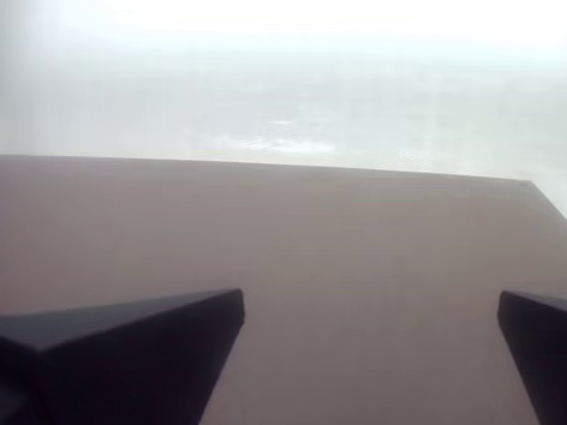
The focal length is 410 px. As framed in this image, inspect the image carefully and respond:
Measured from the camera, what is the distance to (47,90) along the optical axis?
72.9cm

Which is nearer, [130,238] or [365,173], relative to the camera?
[130,238]

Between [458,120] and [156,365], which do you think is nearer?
[156,365]

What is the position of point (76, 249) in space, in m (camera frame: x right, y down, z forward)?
(-0.209, 0.037, 0.375)

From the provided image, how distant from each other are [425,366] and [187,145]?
0.59m

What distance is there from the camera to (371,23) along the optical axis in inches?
22.75

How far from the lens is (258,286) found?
1.066 feet

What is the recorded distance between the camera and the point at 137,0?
626 millimetres

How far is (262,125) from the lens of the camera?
2.224ft

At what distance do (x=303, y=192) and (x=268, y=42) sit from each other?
28.6 centimetres

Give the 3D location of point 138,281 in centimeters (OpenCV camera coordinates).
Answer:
(-12.3, 5.7, 32.9)

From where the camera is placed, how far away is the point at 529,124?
59.1cm

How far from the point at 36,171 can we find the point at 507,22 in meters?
0.78

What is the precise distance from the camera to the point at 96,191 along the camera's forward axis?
0.50 m

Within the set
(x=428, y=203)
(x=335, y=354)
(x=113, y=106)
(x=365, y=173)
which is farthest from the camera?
(x=113, y=106)

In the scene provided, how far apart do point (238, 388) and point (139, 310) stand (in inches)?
7.07

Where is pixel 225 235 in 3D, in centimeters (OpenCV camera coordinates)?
(-5.7, 2.3, 39.8)

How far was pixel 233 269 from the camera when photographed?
1.133 feet

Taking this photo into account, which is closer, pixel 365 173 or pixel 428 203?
pixel 428 203

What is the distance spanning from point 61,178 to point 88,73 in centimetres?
26.6

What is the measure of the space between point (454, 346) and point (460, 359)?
14mm

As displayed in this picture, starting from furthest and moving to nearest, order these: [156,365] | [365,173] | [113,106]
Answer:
[113,106]
[365,173]
[156,365]

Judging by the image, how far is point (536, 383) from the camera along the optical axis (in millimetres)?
75
